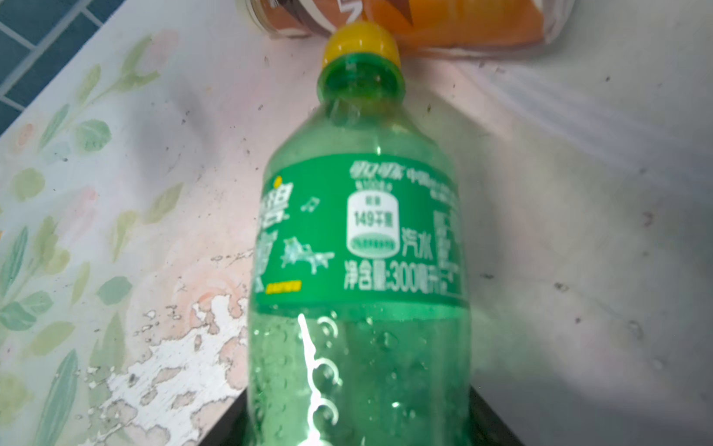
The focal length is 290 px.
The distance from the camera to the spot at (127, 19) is 27.4 cm.
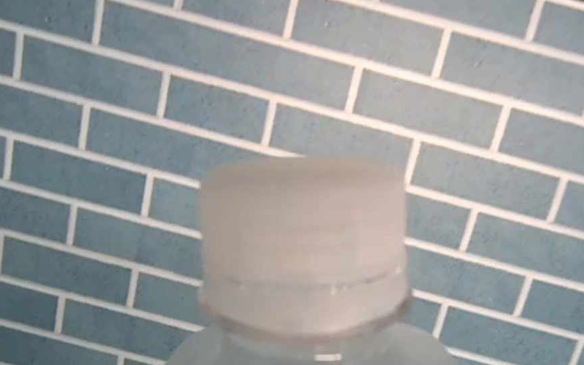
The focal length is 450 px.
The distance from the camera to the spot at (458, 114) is 37.8 cm.
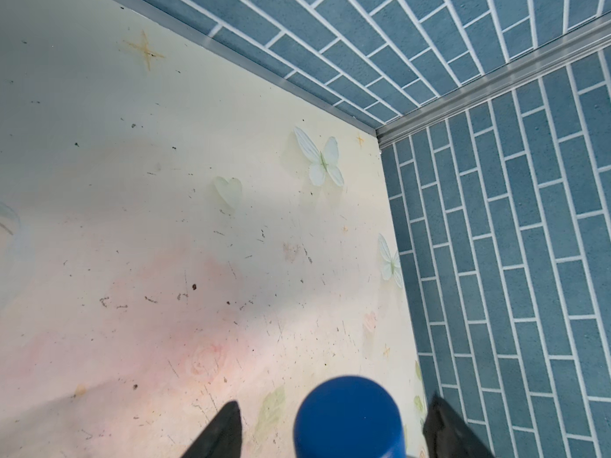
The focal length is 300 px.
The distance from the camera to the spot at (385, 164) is 70.4 cm.
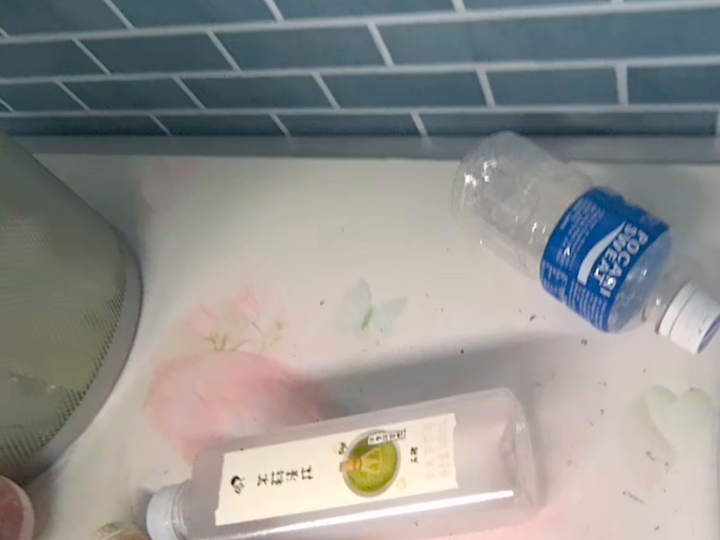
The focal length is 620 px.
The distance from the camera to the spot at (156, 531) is 35.9 cm.
